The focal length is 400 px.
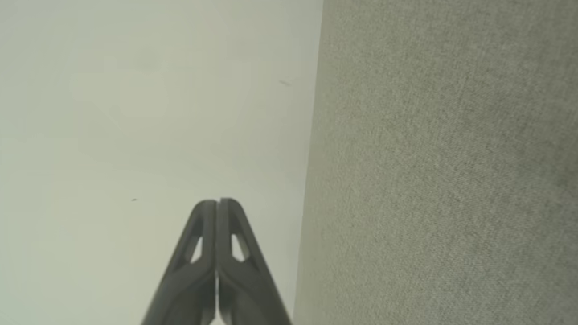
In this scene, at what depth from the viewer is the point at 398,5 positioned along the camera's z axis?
253 millimetres

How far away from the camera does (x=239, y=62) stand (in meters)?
0.518

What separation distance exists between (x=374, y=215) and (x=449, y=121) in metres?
0.101

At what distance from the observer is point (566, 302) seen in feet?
0.471

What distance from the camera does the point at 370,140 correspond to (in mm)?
294

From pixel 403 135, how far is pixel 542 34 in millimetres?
99

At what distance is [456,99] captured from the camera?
19.9 centimetres

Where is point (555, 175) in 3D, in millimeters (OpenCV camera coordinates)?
(91, 5, 149)

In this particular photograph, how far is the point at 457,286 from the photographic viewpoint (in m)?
0.197

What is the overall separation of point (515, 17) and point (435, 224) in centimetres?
10.1

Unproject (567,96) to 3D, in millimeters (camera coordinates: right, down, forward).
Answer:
(92, -21, 144)

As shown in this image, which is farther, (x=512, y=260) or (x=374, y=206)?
(x=374, y=206)

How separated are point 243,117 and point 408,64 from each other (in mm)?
322

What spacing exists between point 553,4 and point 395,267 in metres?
0.161

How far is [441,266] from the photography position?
20.9cm

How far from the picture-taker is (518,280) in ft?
0.534

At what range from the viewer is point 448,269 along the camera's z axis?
203 mm

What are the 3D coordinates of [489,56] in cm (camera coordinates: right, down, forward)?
(8.1, -4.3, 17.9)

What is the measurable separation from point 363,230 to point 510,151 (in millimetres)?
153
